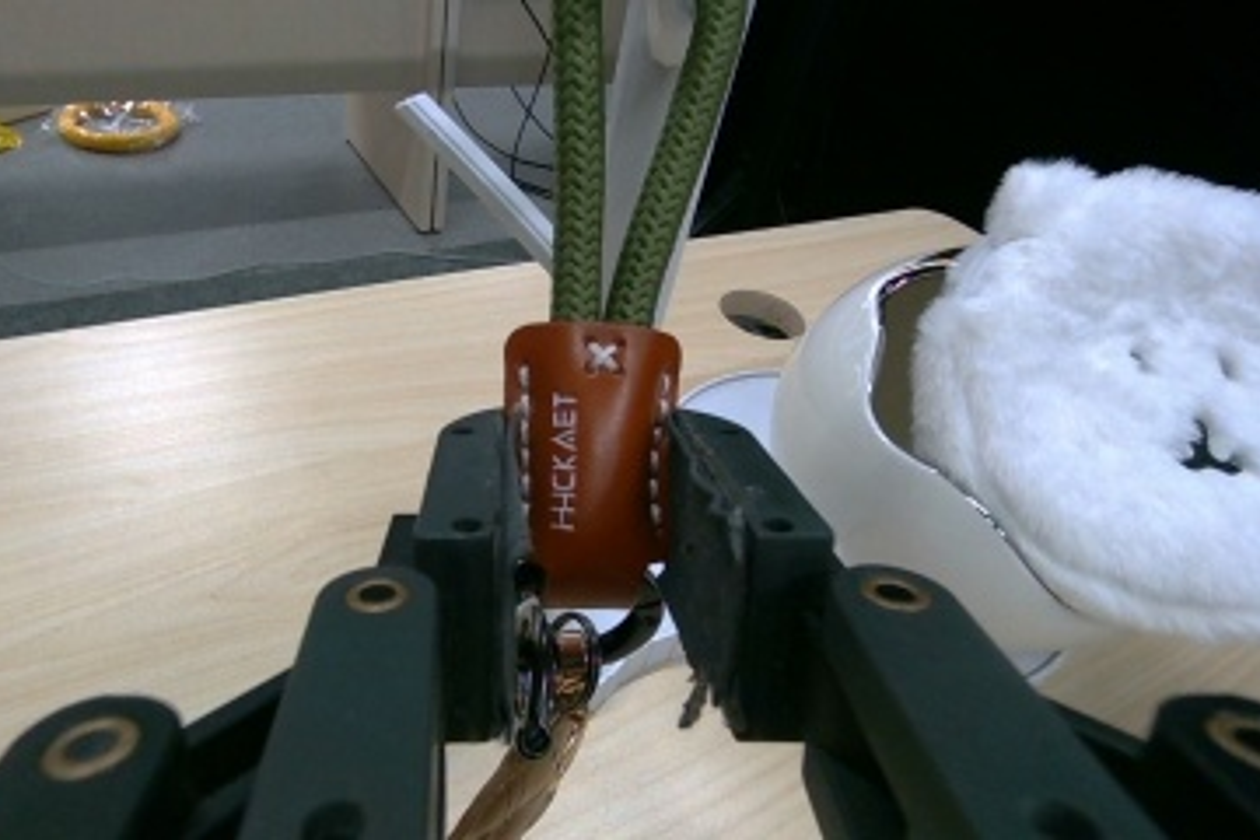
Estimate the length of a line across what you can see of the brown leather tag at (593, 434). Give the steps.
True size ≈ 3.8 cm
Edges: (593, 323), (593, 603)
Size in the image = 603 - 323 = 280 px
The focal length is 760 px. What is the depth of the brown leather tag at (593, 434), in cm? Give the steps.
Distance from the camera = focal length × true size / size in the image = 760 × 3.8 / 280 = 10.3 cm
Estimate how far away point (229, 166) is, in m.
1.82
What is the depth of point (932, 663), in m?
0.06
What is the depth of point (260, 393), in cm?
32.5
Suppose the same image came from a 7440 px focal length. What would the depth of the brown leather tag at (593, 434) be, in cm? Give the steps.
Distance from the camera = focal length × true size / size in the image = 7440 × 3.8 / 280 = 101.0 cm
